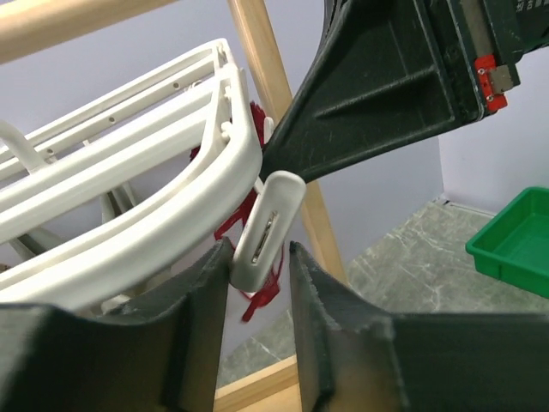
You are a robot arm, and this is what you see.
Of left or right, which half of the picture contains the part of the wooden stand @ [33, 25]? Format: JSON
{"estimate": "left"}
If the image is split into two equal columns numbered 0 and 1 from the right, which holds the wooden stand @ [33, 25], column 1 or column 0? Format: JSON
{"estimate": "column 1"}
